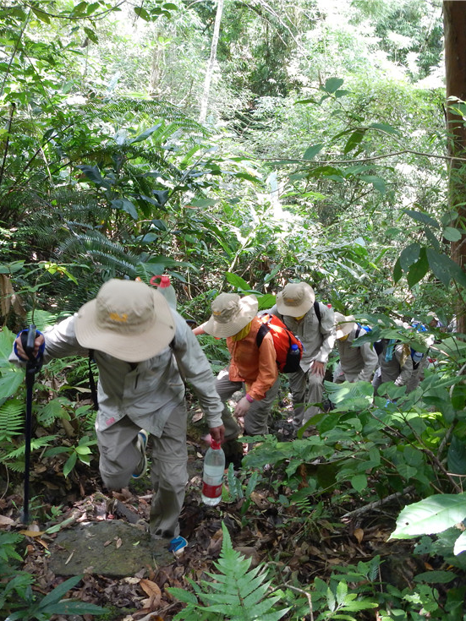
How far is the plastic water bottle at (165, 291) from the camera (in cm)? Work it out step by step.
Edge pixels: (150, 279), (176, 308)
Real size ≈ 35.9 cm
Apparent size = √((176 − 150)² + (308 − 279)²) = 39 px
Focal length ≈ 510 px
Distance from the camera = focal length × real size ÷ apparent size = 510 × 35.9 ÷ 39 = 469.5 cm
